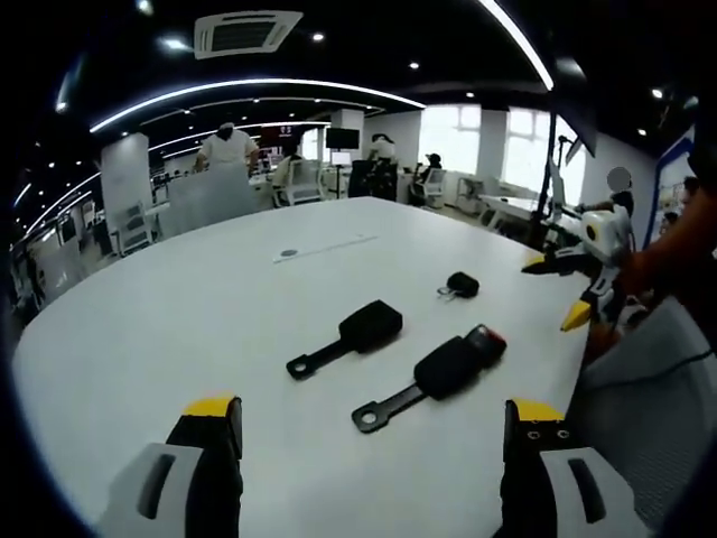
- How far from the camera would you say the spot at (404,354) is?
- ~0.283 m
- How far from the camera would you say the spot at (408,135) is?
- ~4.962 m
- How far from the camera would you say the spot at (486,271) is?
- ~0.490 m
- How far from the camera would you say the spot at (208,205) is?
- ~0.965 m
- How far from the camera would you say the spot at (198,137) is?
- ~4.065 m
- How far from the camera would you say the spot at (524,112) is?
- ~2.762 m
